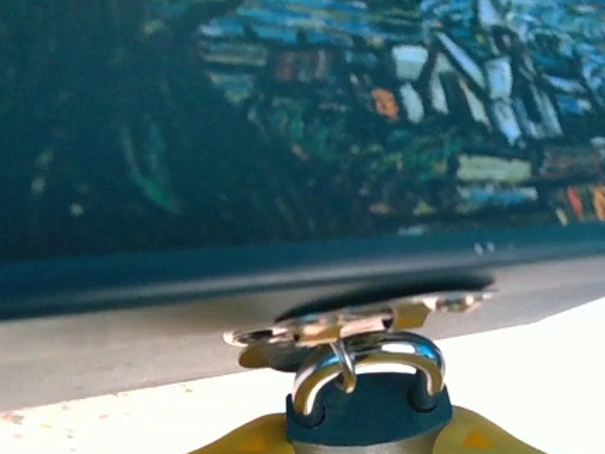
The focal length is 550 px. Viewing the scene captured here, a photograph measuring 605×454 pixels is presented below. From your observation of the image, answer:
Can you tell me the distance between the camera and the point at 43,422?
0.130 m

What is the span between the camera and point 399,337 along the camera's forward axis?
7.4 centimetres

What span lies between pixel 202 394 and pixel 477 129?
108mm

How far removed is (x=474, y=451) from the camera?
0.073m

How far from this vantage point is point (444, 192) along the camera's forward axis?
57 millimetres

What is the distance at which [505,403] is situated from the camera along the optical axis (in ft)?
0.572

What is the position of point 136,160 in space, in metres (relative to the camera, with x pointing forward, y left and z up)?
(0.051, 0.015, 0.006)

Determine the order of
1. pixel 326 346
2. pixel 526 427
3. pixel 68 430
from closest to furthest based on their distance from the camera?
pixel 326 346
pixel 68 430
pixel 526 427

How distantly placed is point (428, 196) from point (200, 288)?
0.081ft

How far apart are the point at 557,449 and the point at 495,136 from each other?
16.3cm

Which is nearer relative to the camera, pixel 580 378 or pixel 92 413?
pixel 92 413

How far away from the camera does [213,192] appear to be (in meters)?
0.052

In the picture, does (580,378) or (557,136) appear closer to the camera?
(557,136)

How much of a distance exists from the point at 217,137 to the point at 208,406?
0.105 meters

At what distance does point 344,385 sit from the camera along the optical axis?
7.6cm

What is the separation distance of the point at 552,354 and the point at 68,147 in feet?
0.584

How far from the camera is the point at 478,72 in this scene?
0.063 metres

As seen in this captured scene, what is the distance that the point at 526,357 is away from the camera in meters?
0.179

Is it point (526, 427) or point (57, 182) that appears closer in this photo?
point (57, 182)

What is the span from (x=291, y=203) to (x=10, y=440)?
110mm

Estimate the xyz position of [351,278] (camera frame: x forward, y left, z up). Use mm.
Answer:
(54, -5, -5)

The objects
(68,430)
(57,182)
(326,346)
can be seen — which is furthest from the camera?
(68,430)

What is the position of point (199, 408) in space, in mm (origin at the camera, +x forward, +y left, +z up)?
(142, 26, -46)
